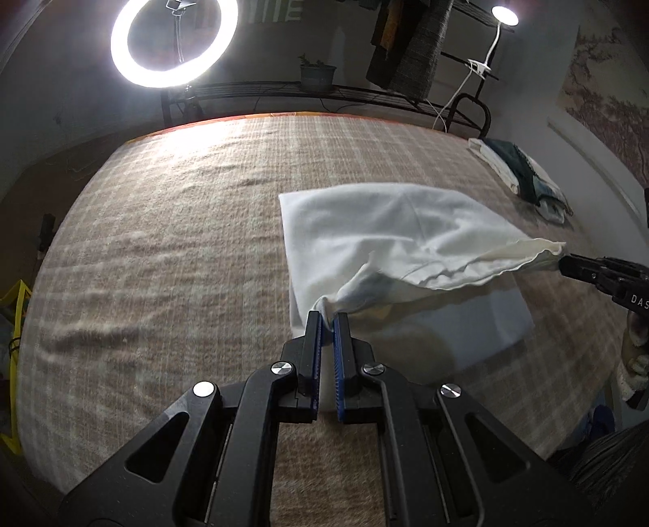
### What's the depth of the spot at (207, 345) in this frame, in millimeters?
160 millimeters

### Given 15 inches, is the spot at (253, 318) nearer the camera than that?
yes

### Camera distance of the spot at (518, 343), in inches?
7.2 inches

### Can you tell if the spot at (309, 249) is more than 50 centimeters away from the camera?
no

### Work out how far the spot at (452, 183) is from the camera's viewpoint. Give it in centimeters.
34.3 centimeters

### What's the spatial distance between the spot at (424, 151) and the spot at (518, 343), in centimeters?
35.4 centimeters

